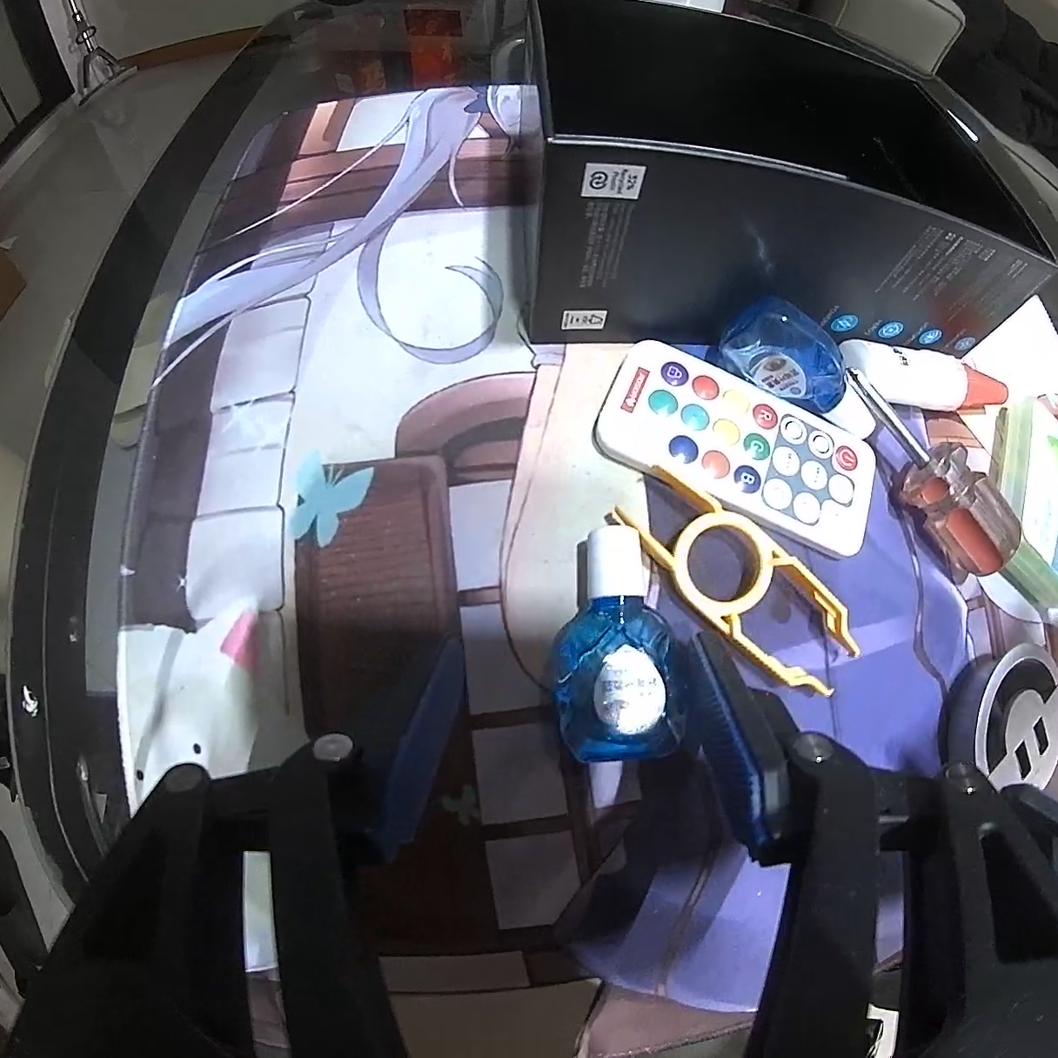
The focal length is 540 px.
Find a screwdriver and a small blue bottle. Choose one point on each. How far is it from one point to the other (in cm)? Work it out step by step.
Screwdriver: at (957, 509), depth ≈ 13.5 cm
Small blue bottle: at (619, 683), depth ≈ 10.7 cm
Difference in the image plane ≈ 11.5 cm
Depth difference = 13.5 - 10.7 = 2.8 cm
Straight-line distance = √(difference in the image plane² + depth difference²) = √(11.5² + 2.8²) = 11.8 cm
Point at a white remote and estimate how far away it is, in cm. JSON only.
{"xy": [734, 445], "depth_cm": 14.7}
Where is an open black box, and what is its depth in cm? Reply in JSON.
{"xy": [752, 214], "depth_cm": 10.8}
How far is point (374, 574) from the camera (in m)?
0.131
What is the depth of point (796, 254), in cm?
12.1
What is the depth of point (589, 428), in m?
0.150
